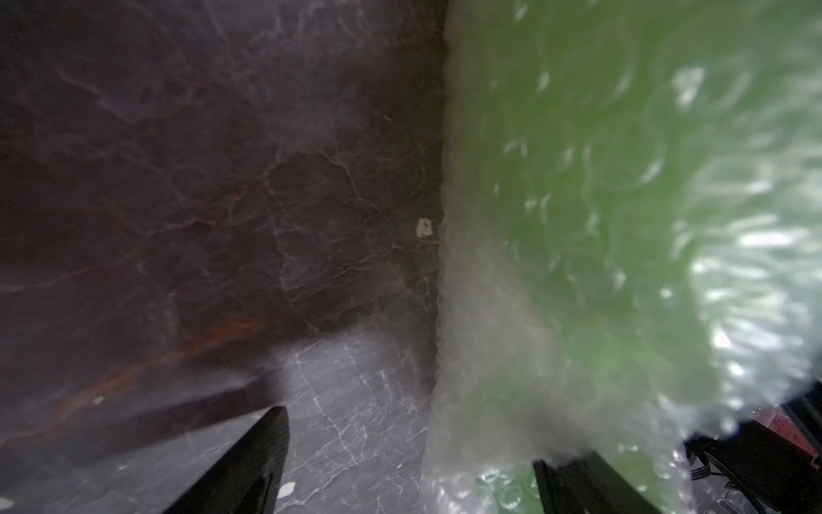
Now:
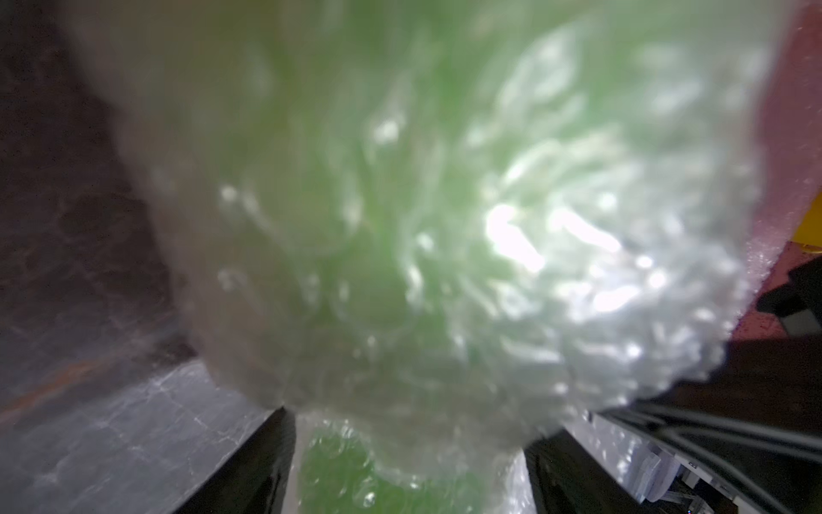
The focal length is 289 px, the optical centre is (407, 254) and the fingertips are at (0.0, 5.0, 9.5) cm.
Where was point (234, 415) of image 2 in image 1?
[346, 404]
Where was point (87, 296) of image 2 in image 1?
[269, 252]
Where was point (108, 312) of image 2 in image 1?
[280, 272]
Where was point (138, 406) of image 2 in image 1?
[274, 374]
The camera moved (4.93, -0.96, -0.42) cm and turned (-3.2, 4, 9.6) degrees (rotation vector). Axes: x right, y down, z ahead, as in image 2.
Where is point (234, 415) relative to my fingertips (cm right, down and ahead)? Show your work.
Same point in image 1: (346, 404)
Lens distortion: small
With the camera's turn undone = (346, 404) rotated by (3.2, -4, -9.6) degrees = (351, 396)
Shift in x = 351 − 234 = 117 px
Pixels from centre = 351 − 407 = -56 px
Depth = (focal length × move right − pixels from centre × move ahead) ÷ shift = (289 × 4.93 − (-56) × (-0.42)) ÷ 117 = (1424.77 − 23.52) ÷ 117 = 1401.25 ÷ 117 = 12.0 cm
Right of the camera ≈ -7.2 cm
Down from the camera ≈ 6.3 cm
Offset = (right, down, depth) − fingertips = (-7.2, 6.3, 12.0) − (0.0, 5.0, 9.5) = (-7.2, 1.3, 2.5) cm
Would closing now pinch that exact spot? no
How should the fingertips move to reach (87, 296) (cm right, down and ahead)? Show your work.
Same point in image 1: (269, 252)
Lens distortion: small
With the camera's turn undone = (269, 252) rotated by (3.2, -4, -9.6) degrees = (244, 261)
Shift in x = 244 − 87 = 157 px
Pixels from centre = 244 − 407 = -163 px
Depth = (focal length × move right − pixels from centre × move ahead) ÷ shift = (289 × 4.93 − (-163) × (-0.42)) ÷ 157 = (1424.77 − 68.46) ÷ 157 = 1356.31 ÷ 157 = 8.6 cm
Right of the camera = (x − centre x) × depth ÷ focal length = (87 − 407) × 8.6 ÷ 289 = -9.5 cm
Down from the camera = (y − centre y) × depth ÷ focal length = (296 − 254) × 8.6 ÷ 289 = 1.2 cm
Offset = (right, down, depth) − fingertips = (-9.5, 1.2, 8.6) − (0.0, 5.0, 9.5) = (-9.5, -3.8, -0.9) cm
Would closing now pinch that exact spot? no
